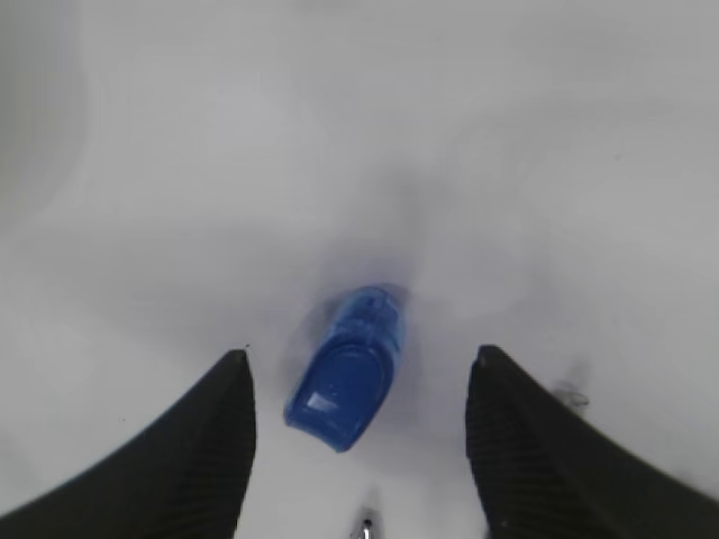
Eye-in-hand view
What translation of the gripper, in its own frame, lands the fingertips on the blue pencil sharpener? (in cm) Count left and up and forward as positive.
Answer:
[0.1, -0.3, 0.3]
